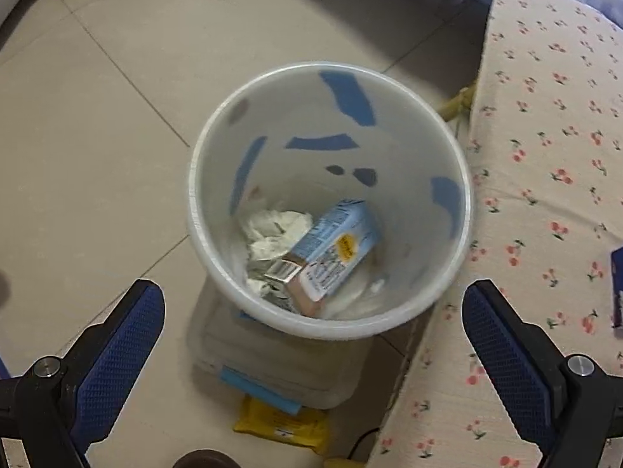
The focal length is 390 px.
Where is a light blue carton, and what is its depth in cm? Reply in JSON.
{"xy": [334, 248], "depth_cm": 34.6}
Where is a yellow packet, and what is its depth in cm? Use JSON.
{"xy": [282, 424], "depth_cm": 39.8}
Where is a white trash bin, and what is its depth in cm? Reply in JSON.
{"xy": [226, 128], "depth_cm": 25.3}
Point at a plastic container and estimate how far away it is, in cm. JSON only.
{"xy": [277, 371], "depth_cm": 34.7}
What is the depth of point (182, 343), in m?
0.45
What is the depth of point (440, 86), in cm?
69.2
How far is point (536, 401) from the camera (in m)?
0.06
